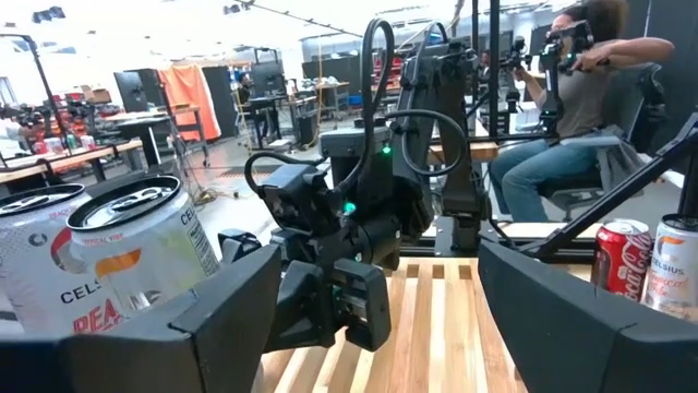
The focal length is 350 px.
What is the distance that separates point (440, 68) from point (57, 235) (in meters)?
0.417

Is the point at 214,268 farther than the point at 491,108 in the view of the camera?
No

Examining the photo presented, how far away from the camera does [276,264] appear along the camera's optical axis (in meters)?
0.100

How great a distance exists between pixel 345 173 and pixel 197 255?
0.150 metres

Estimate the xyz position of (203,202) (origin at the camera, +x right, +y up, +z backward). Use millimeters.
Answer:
(-1627, -31, -3883)

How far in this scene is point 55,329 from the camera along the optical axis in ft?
0.691

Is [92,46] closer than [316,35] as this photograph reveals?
Yes

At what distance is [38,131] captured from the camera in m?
2.955

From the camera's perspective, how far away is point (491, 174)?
181.4 centimetres

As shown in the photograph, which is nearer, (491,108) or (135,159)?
(491,108)

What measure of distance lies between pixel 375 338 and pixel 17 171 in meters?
3.368

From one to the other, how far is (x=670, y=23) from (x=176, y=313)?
399.7 centimetres

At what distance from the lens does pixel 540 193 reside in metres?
1.632

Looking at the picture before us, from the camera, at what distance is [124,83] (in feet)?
13.394

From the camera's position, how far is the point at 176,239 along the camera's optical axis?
18.1cm

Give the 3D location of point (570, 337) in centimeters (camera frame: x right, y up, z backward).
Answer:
(4.3, -2.7, -6.9)

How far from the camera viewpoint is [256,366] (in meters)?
0.087
